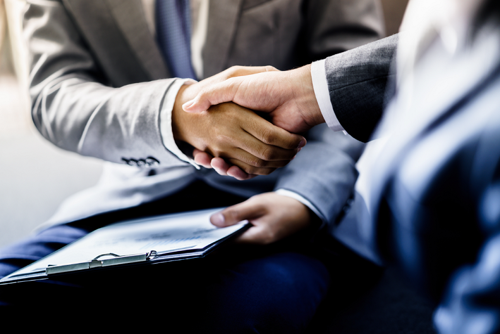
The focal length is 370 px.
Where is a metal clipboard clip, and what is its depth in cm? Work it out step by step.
Position in the image: (100, 263)
Opposite edges: (45, 270), (156, 254)
Apparent size = √((156 - 45)² + (270 - 254)²) = 112 px
Real size ≈ 11.5 cm
Distance = focal length · real size / apparent size = 370 · 11.5 / 112 = 38.0 cm
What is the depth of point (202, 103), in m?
0.48
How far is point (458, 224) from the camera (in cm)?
30.5
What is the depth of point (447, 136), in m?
0.29
